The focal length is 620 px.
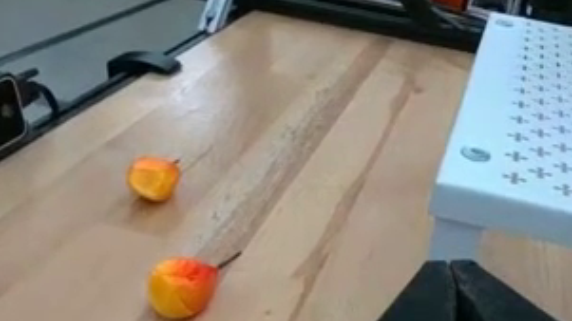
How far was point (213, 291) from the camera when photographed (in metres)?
0.323

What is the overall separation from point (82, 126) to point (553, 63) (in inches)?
13.77

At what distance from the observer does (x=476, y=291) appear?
3.39 inches

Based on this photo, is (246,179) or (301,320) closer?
(301,320)

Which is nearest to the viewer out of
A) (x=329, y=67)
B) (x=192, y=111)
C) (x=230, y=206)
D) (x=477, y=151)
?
(x=477, y=151)

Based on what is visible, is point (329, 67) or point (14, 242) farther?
point (329, 67)

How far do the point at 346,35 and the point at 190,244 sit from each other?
446 millimetres

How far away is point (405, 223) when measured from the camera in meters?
0.398

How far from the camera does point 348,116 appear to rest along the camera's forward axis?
541 mm

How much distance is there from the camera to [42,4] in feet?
11.227

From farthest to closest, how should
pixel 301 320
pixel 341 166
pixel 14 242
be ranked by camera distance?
1. pixel 341 166
2. pixel 14 242
3. pixel 301 320

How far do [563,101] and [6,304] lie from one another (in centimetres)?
27.7

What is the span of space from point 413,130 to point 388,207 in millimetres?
134

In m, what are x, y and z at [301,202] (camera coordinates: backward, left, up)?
(-0.415, -0.012, -0.028)

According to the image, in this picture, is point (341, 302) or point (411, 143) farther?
point (411, 143)

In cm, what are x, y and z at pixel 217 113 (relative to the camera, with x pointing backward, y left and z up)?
(-53.0, 5.4, 3.9)

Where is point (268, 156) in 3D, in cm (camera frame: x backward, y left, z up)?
(-46.8, 1.1, 0.3)

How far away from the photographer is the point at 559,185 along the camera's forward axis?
179 millimetres

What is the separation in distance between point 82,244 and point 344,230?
0.497 ft

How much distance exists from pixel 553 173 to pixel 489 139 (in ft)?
0.086

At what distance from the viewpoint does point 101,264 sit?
0.349 meters

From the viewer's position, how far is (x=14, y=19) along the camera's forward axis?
10.470ft

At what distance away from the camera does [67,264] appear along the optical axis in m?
0.348
